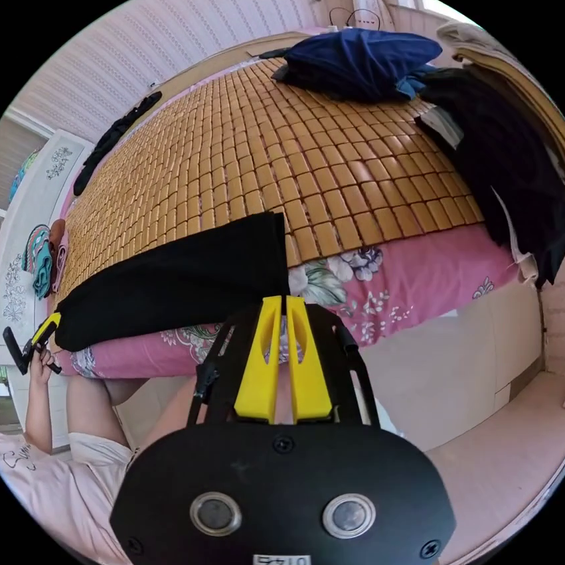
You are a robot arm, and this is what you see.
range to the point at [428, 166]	18.6 cm
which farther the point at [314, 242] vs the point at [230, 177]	the point at [230, 177]
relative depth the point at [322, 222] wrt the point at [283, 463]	17.8 cm
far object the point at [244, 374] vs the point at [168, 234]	the point at [168, 234]
